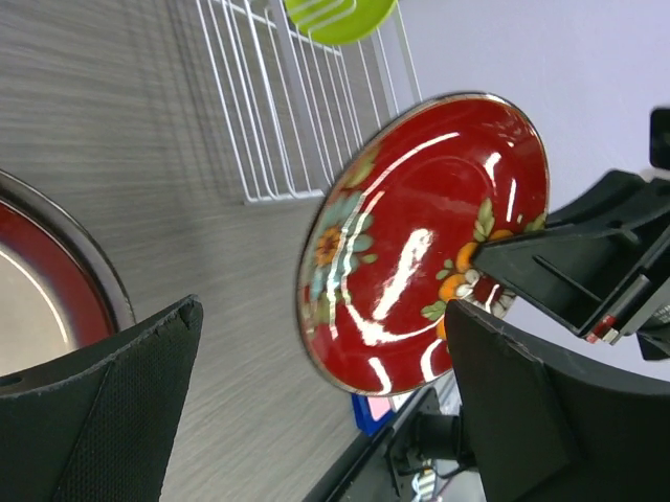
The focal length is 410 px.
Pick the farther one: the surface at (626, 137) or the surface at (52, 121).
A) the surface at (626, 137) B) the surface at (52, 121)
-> A
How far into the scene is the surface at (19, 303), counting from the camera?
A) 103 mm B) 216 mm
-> B
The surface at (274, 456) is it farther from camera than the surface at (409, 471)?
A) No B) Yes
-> A
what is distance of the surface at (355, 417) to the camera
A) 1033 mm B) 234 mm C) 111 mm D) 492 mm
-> D
